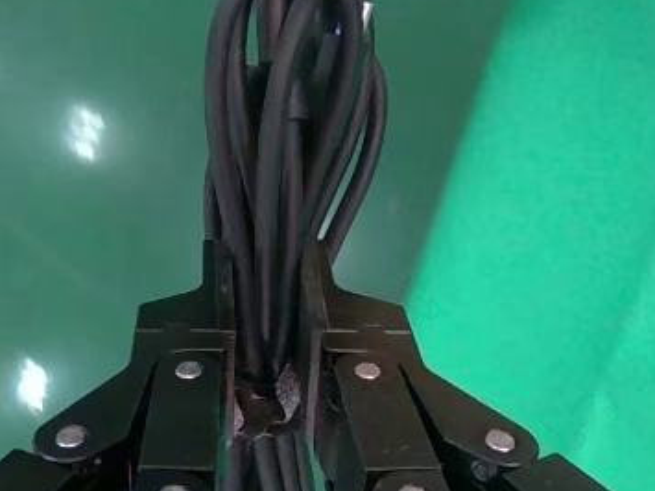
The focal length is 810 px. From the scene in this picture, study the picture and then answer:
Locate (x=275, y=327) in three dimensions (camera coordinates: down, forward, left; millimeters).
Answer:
(16, 152, 10)

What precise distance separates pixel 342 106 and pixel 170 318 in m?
0.051

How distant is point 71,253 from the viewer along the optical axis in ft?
2.166

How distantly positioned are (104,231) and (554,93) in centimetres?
36.9

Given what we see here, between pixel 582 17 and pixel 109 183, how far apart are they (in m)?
0.370

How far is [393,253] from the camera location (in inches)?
18.51

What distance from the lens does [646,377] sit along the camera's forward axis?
0.388 m

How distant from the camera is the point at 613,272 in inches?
15.61

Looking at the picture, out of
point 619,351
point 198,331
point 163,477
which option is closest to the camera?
point 163,477

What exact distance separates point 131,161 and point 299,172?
1.560ft

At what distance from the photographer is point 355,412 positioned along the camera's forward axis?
0.115 meters

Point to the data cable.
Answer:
(292, 150)

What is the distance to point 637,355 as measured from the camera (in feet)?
1.279

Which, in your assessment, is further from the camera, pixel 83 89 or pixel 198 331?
pixel 83 89

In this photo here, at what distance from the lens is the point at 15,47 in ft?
2.254

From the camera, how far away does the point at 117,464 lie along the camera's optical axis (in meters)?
0.107

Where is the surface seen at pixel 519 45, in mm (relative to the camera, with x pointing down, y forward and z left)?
(-100, 417, -94)
